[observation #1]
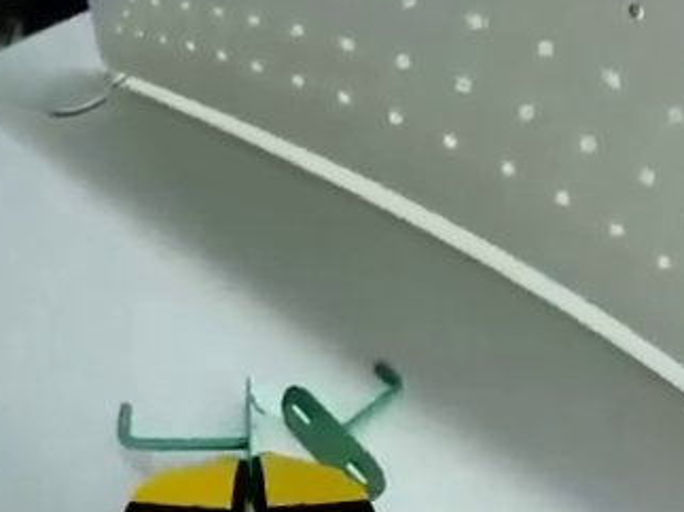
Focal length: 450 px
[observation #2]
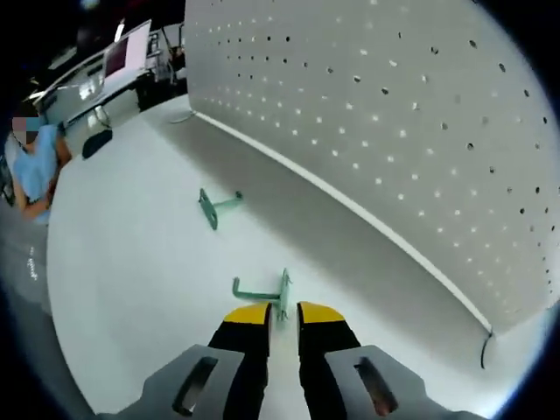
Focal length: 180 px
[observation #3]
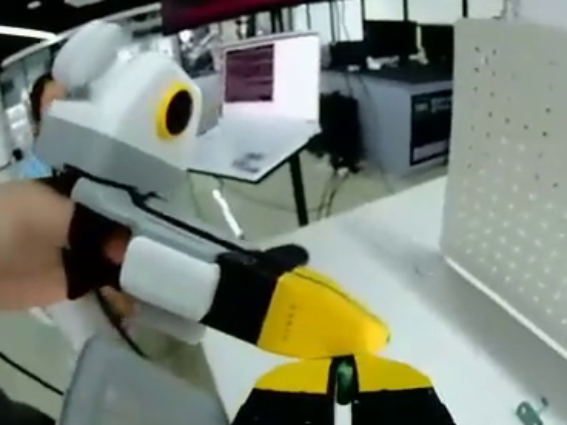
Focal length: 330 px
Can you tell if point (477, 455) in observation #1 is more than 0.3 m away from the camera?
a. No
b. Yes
a

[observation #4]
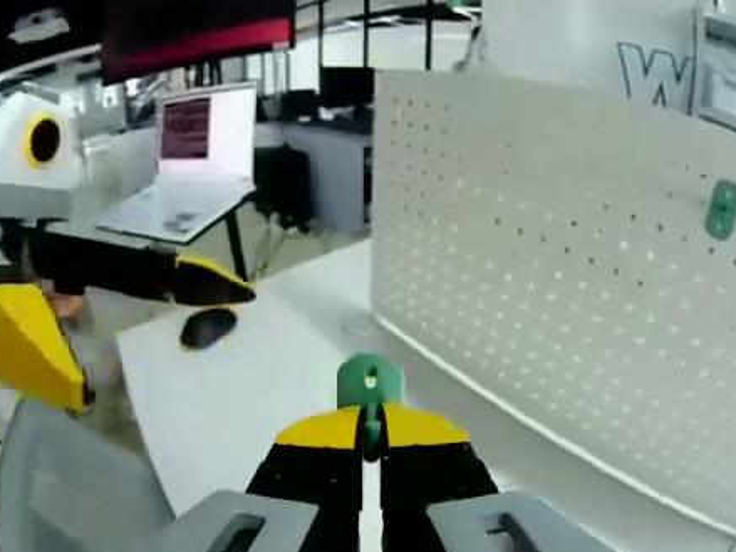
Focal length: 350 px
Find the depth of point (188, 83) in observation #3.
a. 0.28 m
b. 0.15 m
b

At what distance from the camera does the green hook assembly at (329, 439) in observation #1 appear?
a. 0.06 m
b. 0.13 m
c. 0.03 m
b

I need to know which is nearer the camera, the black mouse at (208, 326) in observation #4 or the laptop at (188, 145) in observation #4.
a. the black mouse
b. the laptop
a

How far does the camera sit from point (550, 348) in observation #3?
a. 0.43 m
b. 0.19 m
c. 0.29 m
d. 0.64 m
c

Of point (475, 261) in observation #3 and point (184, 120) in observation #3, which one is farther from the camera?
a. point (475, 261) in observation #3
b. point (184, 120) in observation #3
a

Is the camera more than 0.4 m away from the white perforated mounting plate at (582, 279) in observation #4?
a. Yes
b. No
b

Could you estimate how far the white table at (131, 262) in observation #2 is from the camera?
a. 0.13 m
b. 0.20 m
a

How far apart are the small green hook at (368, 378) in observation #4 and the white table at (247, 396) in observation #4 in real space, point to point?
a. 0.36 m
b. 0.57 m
a

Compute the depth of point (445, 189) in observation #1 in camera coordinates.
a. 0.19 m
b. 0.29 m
a

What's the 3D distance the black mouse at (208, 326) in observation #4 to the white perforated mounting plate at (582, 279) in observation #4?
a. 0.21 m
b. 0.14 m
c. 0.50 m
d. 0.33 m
c

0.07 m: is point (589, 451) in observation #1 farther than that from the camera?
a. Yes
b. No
a

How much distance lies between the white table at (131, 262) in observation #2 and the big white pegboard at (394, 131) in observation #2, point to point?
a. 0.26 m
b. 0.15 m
a

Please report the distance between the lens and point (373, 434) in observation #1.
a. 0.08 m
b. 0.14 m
b

